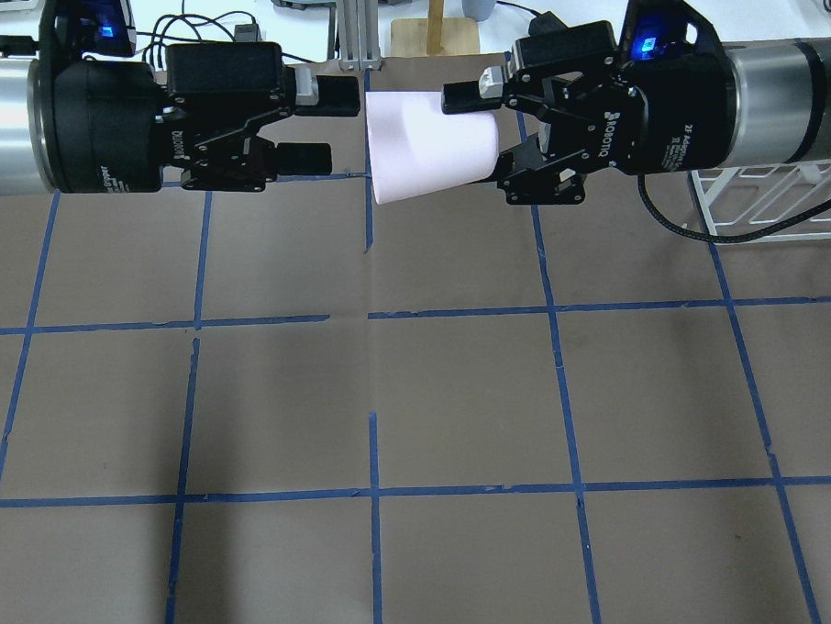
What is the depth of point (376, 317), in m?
0.88
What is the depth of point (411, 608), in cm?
72.5
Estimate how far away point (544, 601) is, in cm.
72.4
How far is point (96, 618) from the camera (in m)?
0.74
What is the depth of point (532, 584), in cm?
73.4
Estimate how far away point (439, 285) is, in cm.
89.9
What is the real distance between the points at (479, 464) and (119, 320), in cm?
52.9
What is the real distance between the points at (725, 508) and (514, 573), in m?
0.26
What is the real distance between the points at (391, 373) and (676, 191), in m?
0.51
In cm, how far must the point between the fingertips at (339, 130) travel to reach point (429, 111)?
6.1
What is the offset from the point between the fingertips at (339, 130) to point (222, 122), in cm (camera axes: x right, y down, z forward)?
-6.6, 0.9, -4.5
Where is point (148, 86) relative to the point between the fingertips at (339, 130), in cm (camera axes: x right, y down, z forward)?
-10.3, -0.6, -5.9
